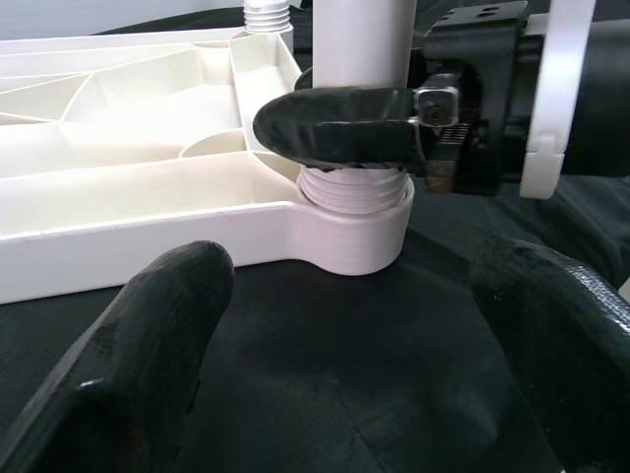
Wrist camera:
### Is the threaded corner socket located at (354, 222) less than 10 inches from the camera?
Yep.

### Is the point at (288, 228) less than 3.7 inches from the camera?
Nope.

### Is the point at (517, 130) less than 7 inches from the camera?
Yep.

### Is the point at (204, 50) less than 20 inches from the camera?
Yep.

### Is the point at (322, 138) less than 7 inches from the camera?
Yep.

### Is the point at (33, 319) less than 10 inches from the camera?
Yep.

